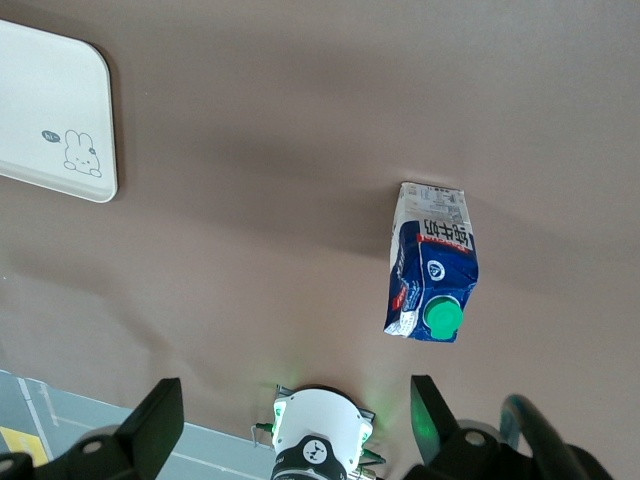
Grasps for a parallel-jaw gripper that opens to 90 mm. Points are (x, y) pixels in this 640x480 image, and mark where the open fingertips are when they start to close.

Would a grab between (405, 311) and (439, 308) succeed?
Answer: No

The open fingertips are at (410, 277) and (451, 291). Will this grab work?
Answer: No

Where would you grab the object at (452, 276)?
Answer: [[380, 294], [484, 291]]

